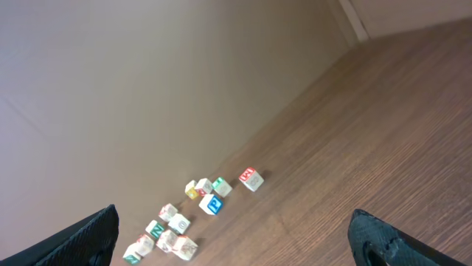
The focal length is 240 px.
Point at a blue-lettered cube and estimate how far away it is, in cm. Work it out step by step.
Position in the image: (210, 204)
Edges: (204, 197), (219, 211)
Apparent size = √((219 - 204)² + (211 - 197)²) = 21 px
True size ≈ 4.1 cm
Distance from the camera = focal length · true size / apparent size = 240 · 4.1 / 21 = 46.9 cm
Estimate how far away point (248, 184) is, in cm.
45.5
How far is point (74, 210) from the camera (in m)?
0.576
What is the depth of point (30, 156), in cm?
52.3
